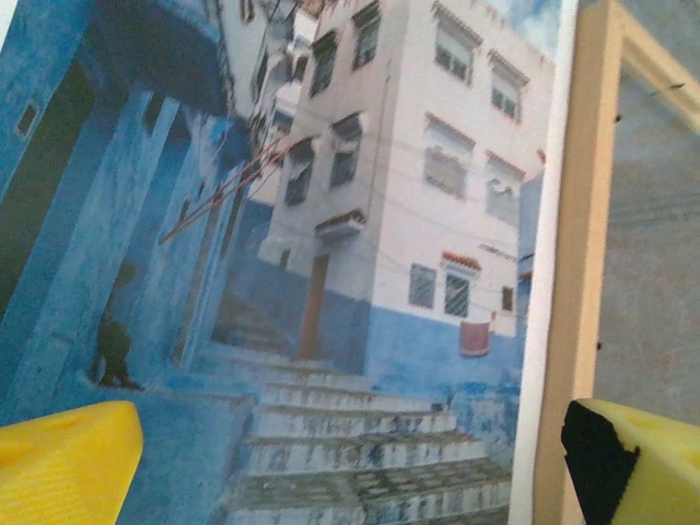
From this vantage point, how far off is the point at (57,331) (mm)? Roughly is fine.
approximately 138 mm
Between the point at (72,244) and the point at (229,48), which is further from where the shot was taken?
the point at (229,48)
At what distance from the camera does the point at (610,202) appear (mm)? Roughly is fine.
approximately 314 mm
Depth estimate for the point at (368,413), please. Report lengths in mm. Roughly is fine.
approximately 196 mm
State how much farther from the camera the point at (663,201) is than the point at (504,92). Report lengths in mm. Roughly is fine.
approximately 103 mm
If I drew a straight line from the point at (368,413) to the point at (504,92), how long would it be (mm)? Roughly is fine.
approximately 200 mm
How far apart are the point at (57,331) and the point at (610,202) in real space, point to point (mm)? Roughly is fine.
approximately 345 mm
